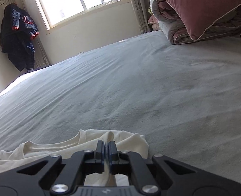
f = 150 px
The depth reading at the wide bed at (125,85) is 0.4 m.
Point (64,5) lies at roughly 2.1 m from the camera.
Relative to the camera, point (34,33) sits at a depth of 2.0 m.
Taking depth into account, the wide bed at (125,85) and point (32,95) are 0.5 m apart.
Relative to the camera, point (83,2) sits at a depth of 2.1 m.
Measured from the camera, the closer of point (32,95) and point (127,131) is point (127,131).
